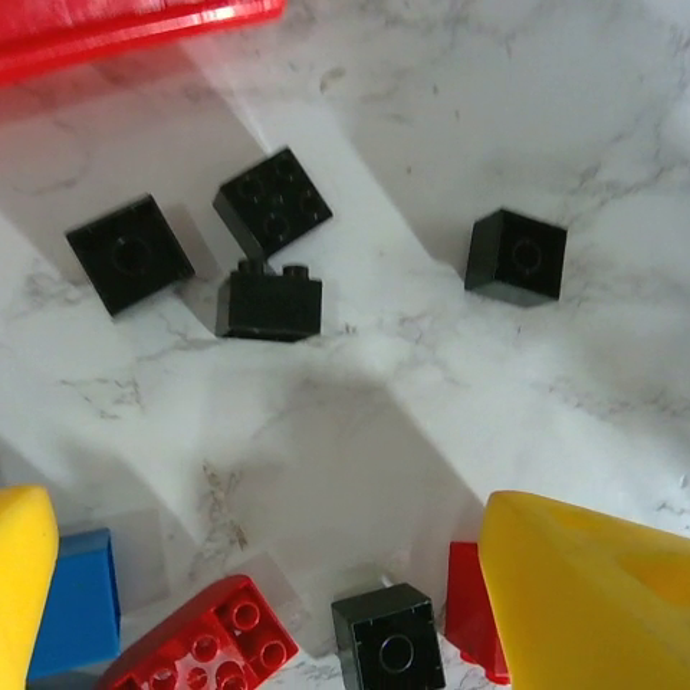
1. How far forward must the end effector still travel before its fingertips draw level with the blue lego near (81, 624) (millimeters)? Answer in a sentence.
Only counting the approach direction, the blue lego near (81, 624) is forward of the fingertip plane by 32 millimeters.
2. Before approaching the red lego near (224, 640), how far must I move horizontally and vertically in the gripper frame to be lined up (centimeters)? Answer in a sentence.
To line the gripper up with the red lego near (224, 640) in its own frame, it should move 1.4 centimeters to the left and 10.4 centimeters down.
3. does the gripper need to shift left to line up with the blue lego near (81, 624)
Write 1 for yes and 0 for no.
1
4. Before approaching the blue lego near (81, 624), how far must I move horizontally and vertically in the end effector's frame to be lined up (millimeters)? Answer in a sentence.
To center the blue lego near (81, 624) on the tool axis, the gripper moves 55 millimeters to the left and 80 millimeters down.
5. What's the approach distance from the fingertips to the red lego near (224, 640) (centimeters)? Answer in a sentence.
Depth-wise, along the approach, the red lego near (224, 640) lies in front of the fingers by 4.4 centimeters.
